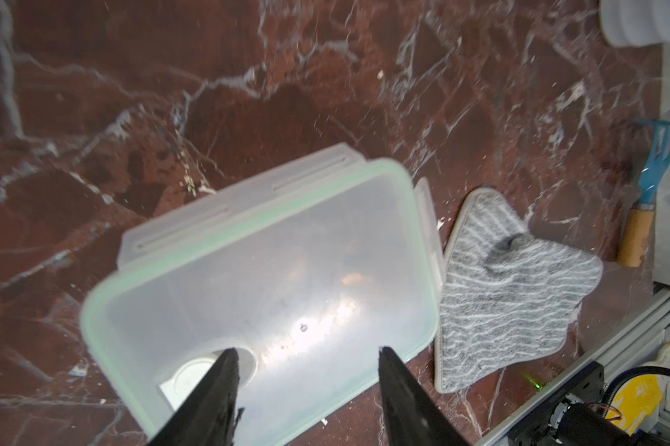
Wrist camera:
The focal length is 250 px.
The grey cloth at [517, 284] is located thirty-one centimetres from the end effector's fingertips.
